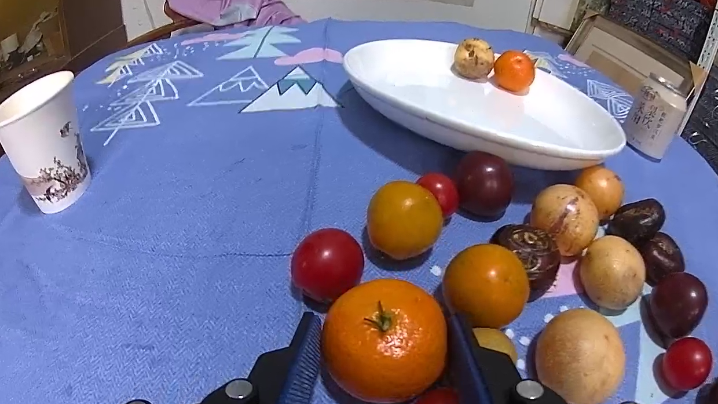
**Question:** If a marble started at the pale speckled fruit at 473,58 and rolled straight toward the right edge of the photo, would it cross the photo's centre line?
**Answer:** no

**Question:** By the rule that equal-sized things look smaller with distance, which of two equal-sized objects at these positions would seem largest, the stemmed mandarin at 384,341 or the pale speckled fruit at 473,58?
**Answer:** the stemmed mandarin

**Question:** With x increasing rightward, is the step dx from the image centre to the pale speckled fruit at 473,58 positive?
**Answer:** yes

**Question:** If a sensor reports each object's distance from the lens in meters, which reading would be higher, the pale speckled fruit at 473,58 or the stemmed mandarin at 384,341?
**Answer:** the pale speckled fruit

